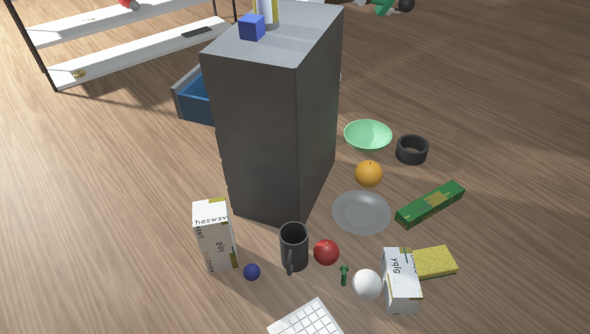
distance from camera to the plate located at [361, 212] in inches? 39.9 inches
Give the 3D distance separating the sponge located at [434, 262] and the plate located at [361, 212]. In inches, please. 8.9 inches
Find out if the block located at [251, 27] is farther than 70 inches from the camera no
